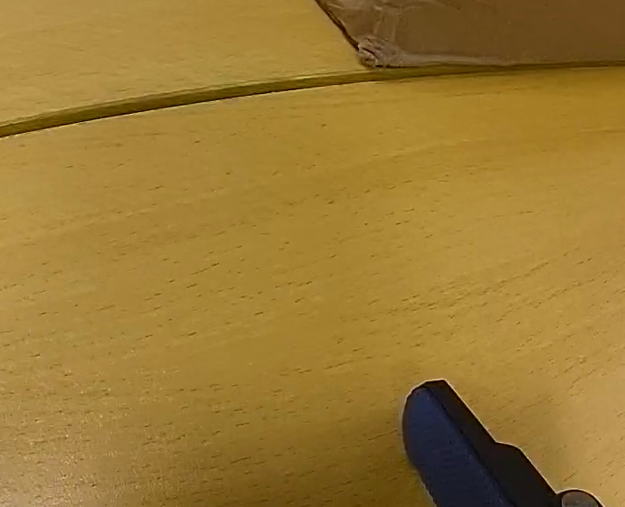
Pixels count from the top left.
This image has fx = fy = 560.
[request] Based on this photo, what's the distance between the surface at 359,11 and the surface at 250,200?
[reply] 0.083 m
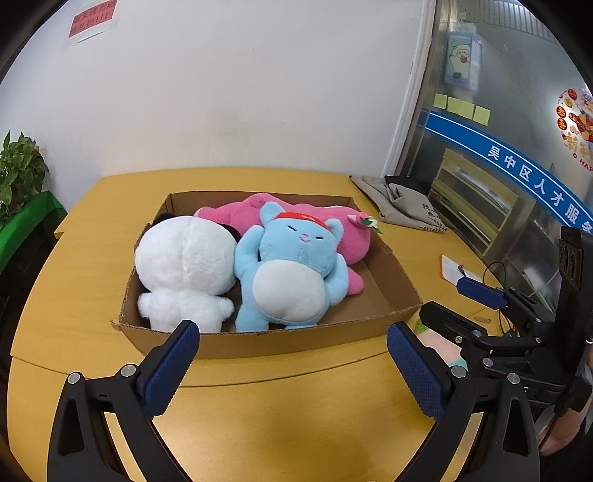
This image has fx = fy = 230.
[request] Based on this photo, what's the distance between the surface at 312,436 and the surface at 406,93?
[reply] 1.220 m
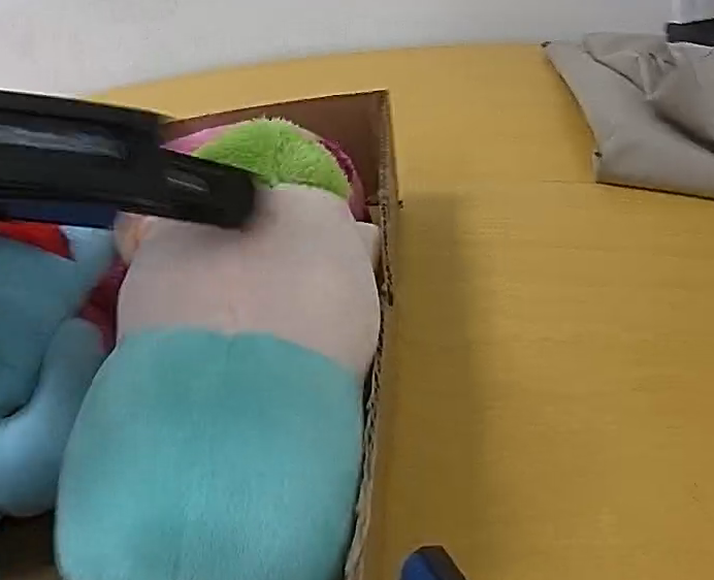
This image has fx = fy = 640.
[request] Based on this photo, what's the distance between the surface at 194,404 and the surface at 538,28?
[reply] 0.783 m
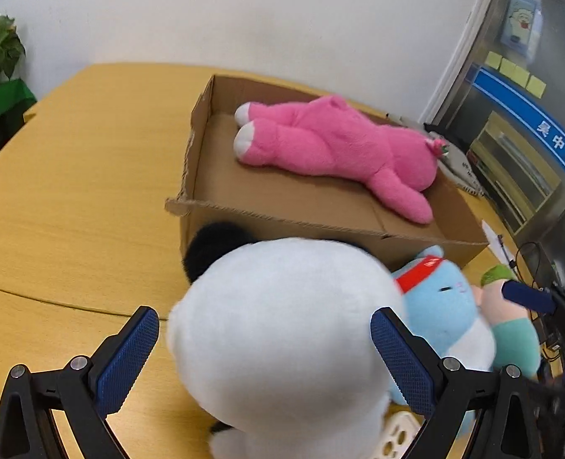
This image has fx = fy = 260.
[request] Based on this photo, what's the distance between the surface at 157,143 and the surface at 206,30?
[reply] 0.537 m
